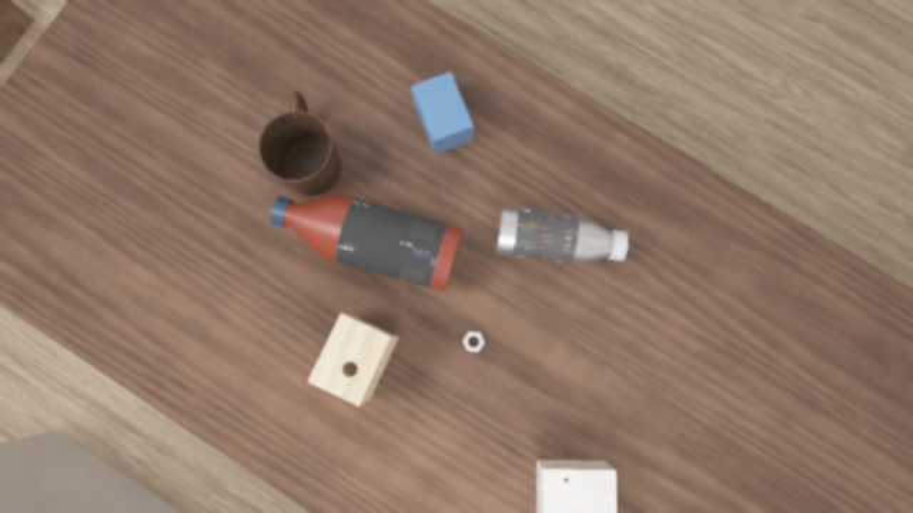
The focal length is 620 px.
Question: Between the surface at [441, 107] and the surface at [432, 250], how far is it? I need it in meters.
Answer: 0.15

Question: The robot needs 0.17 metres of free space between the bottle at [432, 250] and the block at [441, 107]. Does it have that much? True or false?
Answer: false

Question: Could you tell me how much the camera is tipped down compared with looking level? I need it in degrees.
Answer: 82

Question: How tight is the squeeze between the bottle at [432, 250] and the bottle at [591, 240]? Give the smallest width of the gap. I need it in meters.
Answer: 0.04

